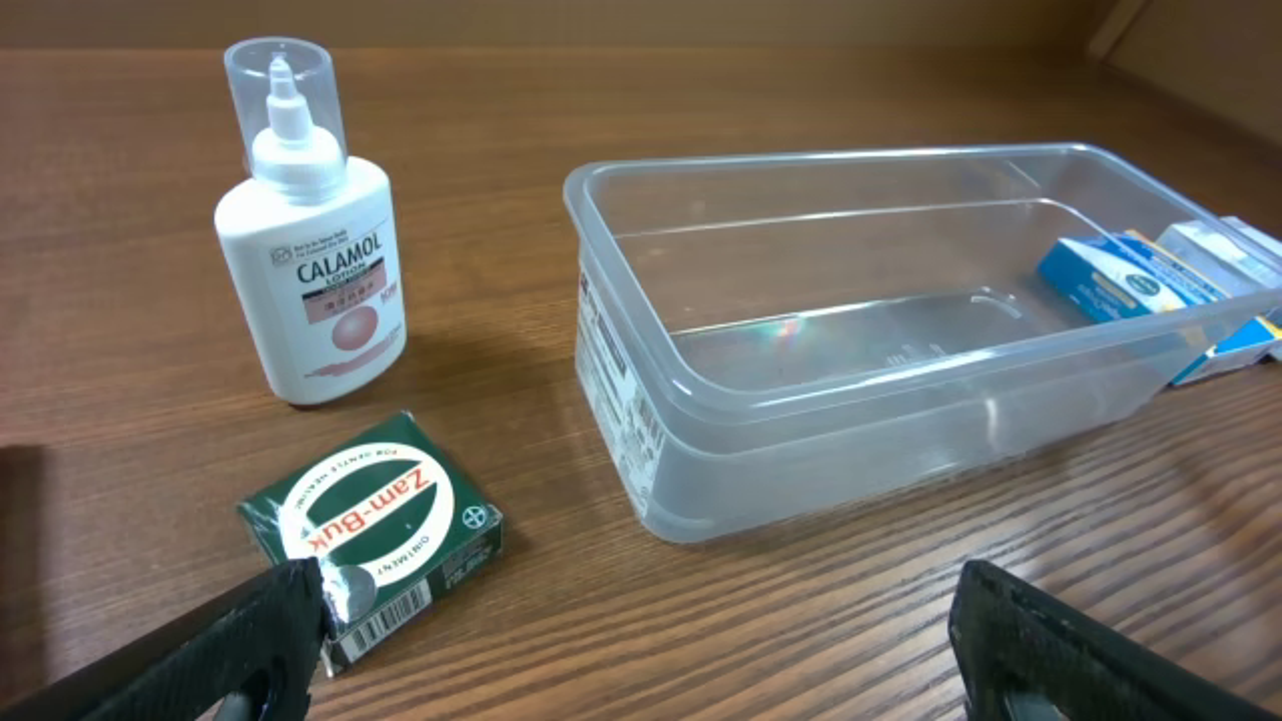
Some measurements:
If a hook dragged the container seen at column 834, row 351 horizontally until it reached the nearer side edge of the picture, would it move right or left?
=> Right
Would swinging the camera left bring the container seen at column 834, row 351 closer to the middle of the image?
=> No
